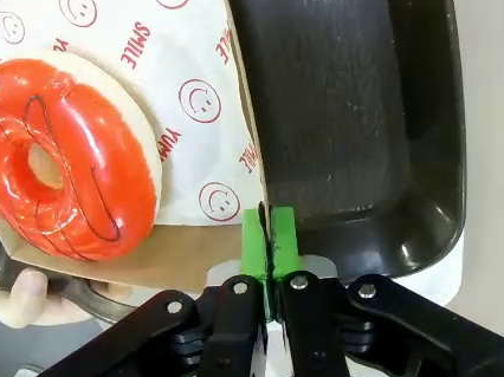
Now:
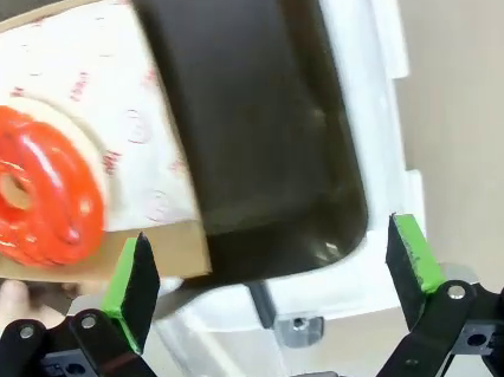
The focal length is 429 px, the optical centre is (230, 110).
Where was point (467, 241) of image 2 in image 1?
[501, 252]
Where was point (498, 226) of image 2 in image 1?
out of view
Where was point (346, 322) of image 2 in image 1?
hidden
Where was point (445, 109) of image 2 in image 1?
[492, 117]
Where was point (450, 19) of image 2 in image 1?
[503, 26]
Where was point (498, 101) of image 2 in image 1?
out of view
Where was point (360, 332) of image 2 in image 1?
hidden
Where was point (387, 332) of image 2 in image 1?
hidden
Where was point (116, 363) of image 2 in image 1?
on the gripper
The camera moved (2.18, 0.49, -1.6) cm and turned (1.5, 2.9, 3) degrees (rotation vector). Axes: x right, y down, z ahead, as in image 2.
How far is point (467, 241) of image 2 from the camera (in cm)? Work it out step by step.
Same point in image 1: (501, 252)
Lens distortion: too large to triangulate
Estimated depth ≈ 43.8 cm
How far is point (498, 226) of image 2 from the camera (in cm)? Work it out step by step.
Same point in image 1: out of view, so can't triangulate
Estimated depth ≈ 42.6 cm
